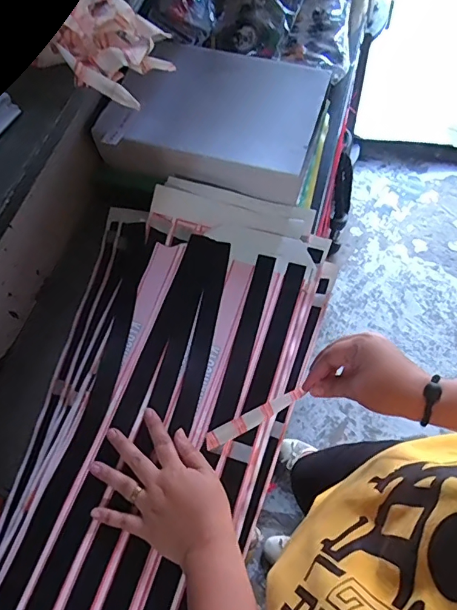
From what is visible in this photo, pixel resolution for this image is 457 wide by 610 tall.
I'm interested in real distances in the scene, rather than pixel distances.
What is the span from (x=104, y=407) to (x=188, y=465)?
12.1cm

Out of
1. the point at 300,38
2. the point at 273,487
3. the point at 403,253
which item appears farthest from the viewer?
the point at 403,253

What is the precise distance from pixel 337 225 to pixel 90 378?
42.01 inches

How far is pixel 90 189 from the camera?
2.226ft

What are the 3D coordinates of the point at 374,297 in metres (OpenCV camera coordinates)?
(0.469, -0.024, 1.454)

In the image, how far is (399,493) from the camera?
297 millimetres

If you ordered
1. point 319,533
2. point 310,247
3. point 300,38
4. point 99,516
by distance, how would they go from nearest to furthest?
point 319,533 < point 99,516 < point 310,247 < point 300,38

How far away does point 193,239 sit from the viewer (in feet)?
2.024

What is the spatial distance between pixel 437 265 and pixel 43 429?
134.6 cm

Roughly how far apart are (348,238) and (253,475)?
3.928 feet

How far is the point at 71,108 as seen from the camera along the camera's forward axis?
36.9 cm

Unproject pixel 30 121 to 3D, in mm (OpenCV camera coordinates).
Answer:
(-158, -147, 362)

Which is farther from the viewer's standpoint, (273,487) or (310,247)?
(273,487)

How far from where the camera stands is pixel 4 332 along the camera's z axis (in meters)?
0.570

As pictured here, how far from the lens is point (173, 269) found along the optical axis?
604 millimetres

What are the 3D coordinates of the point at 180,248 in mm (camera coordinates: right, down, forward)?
(-65, -77, 615)

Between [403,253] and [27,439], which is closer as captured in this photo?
[27,439]

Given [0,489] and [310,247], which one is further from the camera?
[310,247]

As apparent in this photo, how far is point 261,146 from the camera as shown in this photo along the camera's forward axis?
648 millimetres

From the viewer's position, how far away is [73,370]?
55.5 cm

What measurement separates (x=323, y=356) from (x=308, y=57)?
1.655 ft

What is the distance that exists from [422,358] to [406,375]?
1.033m

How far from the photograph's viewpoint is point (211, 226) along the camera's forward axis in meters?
0.626
